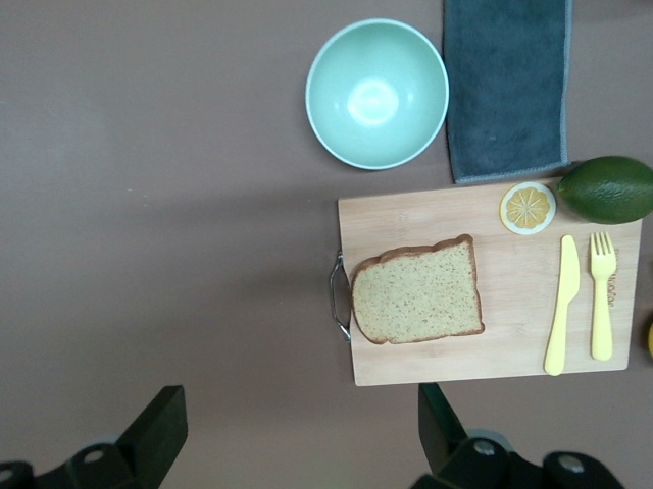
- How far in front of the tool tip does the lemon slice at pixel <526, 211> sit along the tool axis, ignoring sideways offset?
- ~27.1 centimeters
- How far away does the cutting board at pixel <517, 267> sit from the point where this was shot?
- ~44.8 centimeters
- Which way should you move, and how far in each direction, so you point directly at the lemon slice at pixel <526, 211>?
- 22.9 centimeters right; 6.6 centimeters up
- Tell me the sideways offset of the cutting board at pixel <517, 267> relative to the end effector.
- 22.9 centimeters right
